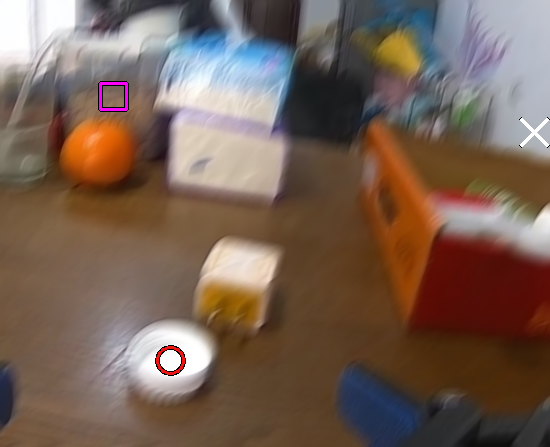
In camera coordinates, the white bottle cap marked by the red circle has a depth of 9in.
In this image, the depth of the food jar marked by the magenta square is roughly 18in.
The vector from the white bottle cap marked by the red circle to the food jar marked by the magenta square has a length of 12in.
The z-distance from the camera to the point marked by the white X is 64in.
